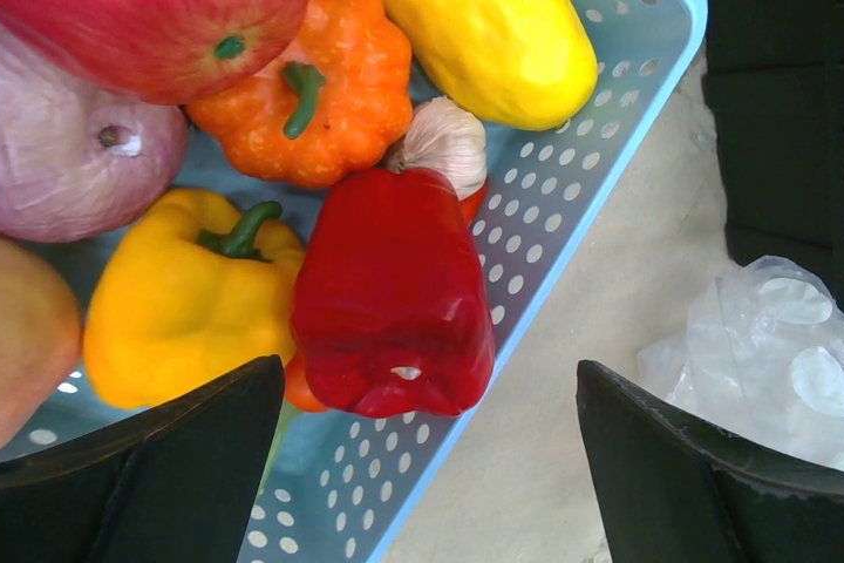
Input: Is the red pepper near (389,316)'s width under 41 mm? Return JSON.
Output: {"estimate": false}
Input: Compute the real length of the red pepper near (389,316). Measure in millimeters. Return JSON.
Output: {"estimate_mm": 91}
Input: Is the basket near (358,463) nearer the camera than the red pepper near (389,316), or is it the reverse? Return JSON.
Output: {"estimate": "red pepper"}
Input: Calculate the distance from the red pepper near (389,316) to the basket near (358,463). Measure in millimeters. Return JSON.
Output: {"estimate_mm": 114}
